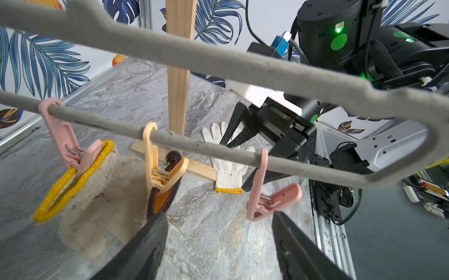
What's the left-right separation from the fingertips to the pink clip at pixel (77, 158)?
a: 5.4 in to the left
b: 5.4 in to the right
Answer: a
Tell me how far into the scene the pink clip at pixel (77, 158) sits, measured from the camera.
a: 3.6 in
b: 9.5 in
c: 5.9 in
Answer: c
